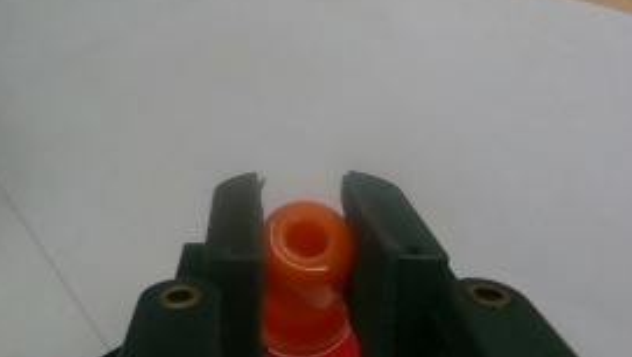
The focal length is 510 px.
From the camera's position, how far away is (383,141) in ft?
0.735

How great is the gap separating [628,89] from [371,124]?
115 millimetres

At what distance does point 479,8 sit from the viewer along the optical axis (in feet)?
0.986

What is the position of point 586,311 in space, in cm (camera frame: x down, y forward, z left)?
(4.1, 16.5, -8.2)

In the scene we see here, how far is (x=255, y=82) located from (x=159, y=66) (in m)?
0.059

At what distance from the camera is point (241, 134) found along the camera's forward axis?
232 mm

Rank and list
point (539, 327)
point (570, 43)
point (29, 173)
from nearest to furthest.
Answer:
point (539, 327) → point (29, 173) → point (570, 43)

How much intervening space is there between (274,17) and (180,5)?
66 mm

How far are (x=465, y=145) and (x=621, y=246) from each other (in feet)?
0.217

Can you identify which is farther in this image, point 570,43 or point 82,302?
point 570,43

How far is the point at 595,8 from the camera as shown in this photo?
11.62 inches

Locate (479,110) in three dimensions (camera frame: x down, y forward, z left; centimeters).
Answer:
(-3.0, 23.6, -7.2)

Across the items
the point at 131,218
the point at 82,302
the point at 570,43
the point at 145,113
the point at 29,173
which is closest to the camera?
the point at 82,302

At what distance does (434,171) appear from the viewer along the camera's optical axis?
21.0 centimetres

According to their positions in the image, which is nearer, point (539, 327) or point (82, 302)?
point (539, 327)

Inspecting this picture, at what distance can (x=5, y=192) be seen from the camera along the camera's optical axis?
0.210 metres

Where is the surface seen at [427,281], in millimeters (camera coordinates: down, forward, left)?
(15, 75, -16)

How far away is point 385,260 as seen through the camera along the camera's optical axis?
2.96 inches

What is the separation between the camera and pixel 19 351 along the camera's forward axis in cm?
15.7

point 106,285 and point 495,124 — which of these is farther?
point 495,124

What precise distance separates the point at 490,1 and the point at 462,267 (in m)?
0.191

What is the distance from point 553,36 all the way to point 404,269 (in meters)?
0.246

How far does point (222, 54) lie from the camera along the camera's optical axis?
0.921 ft
